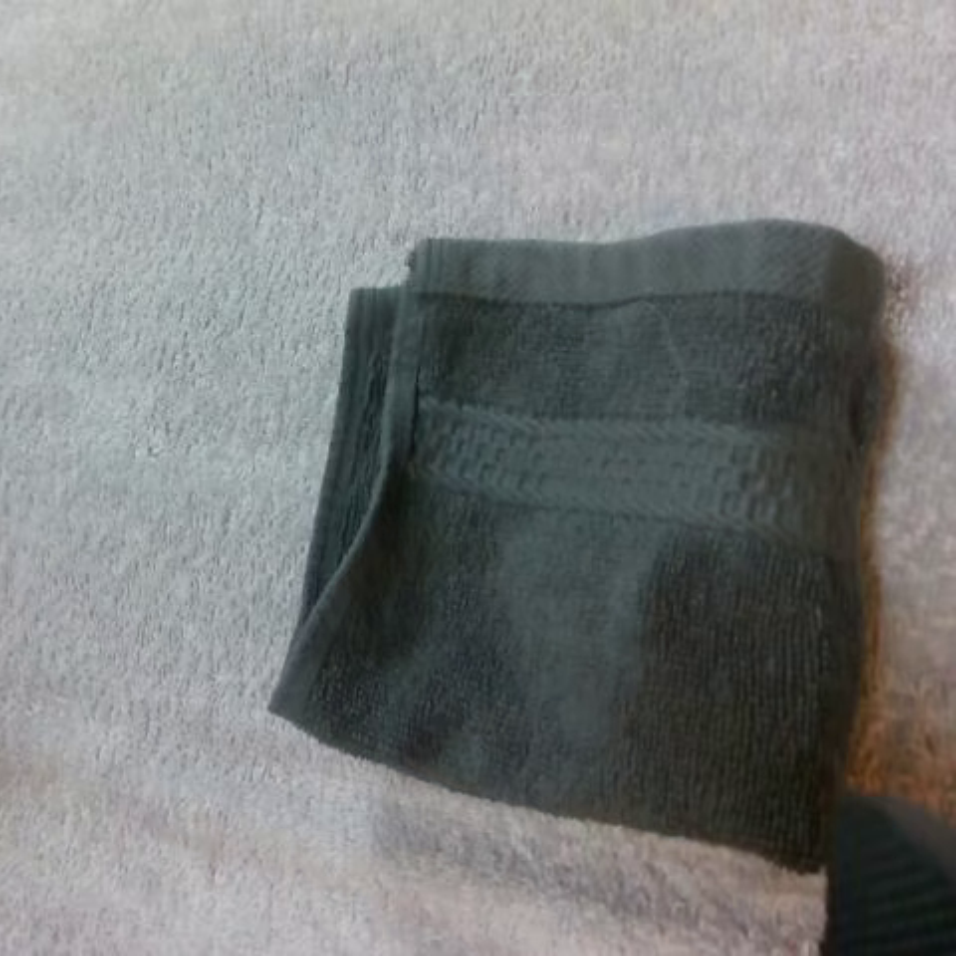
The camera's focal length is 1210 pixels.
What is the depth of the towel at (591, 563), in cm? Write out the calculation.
Physical span ≈ 15.7 cm
Edge pixels: (542, 810), (656, 236)
Span in pixels = √((656 − 542)² + (810 − 236)²) = 585 px
Distance = focal length × physical span / span in pixels = 1210 × 15.7 / 585 = 32.5 cm
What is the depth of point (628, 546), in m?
0.314
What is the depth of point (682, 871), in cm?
31.4
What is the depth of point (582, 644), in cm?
31.3
